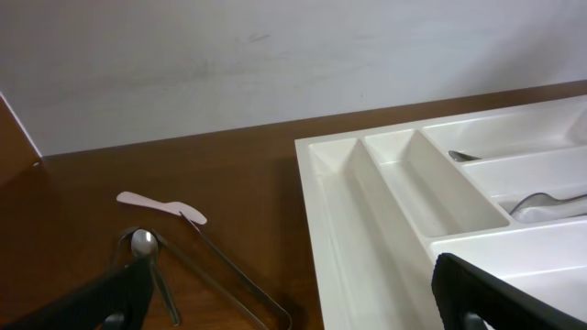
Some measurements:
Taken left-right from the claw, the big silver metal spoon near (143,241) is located 6.9 in left.
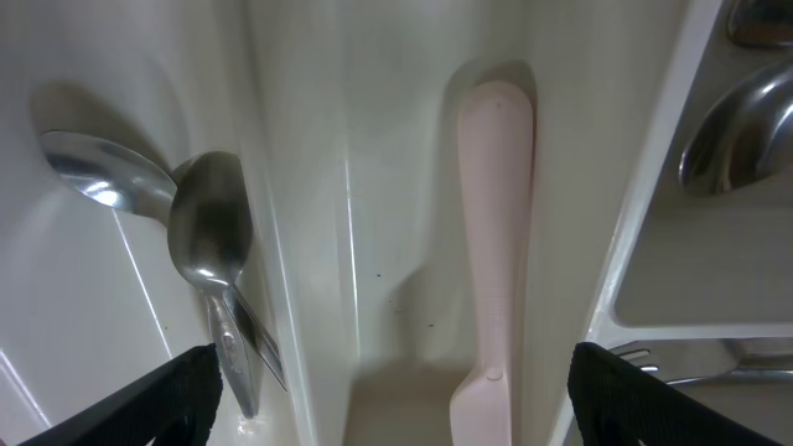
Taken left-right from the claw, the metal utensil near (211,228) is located 2.4 in left.
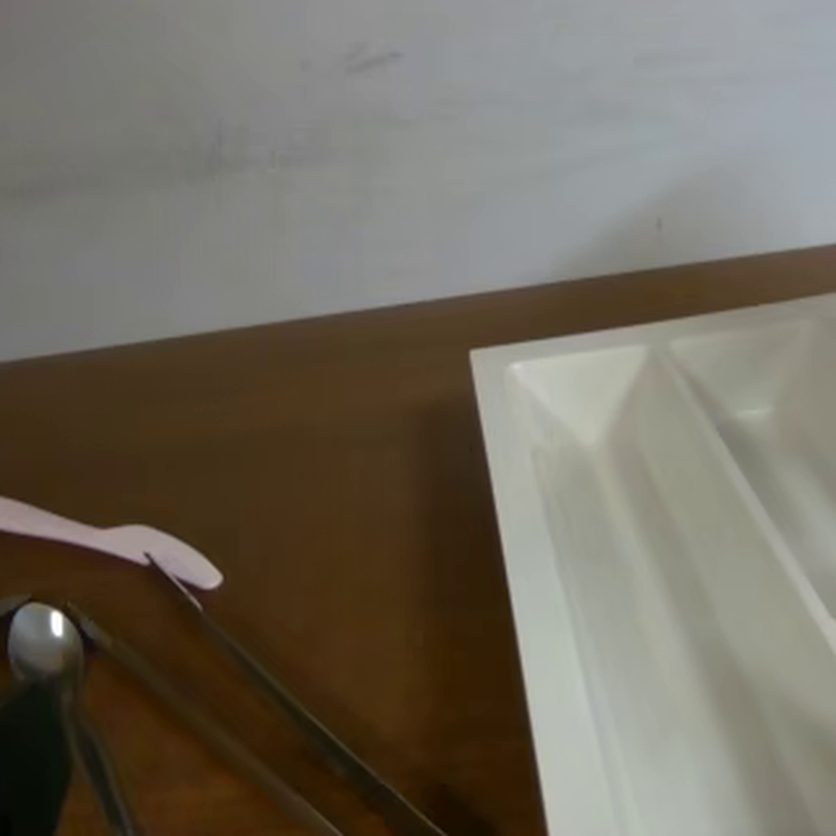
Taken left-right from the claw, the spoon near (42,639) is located 6.9 in left.
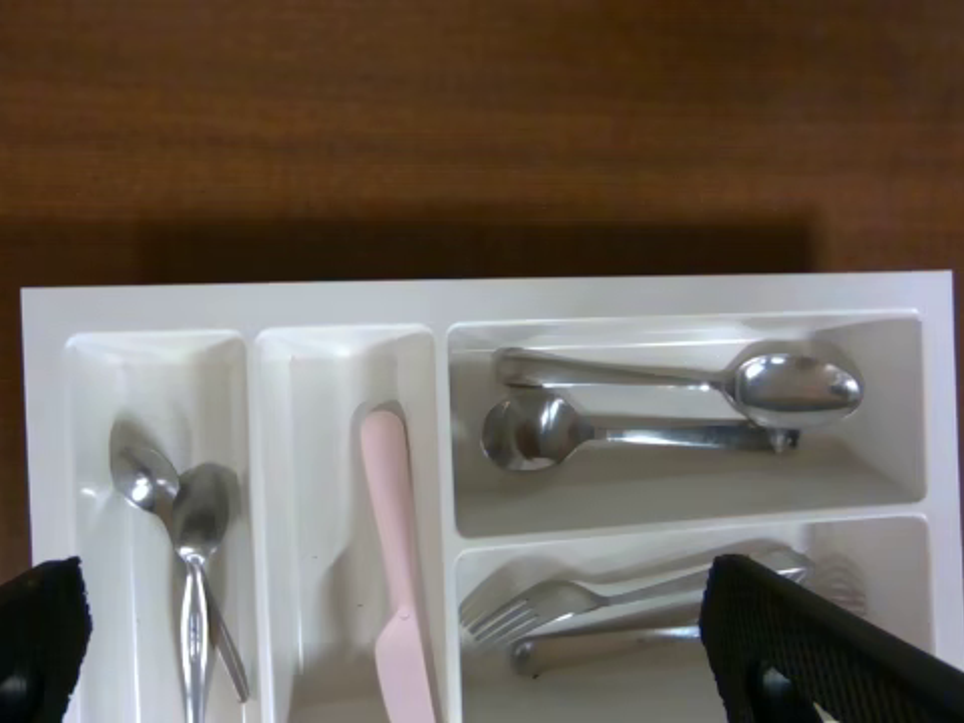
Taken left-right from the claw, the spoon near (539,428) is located 2.8 in right.
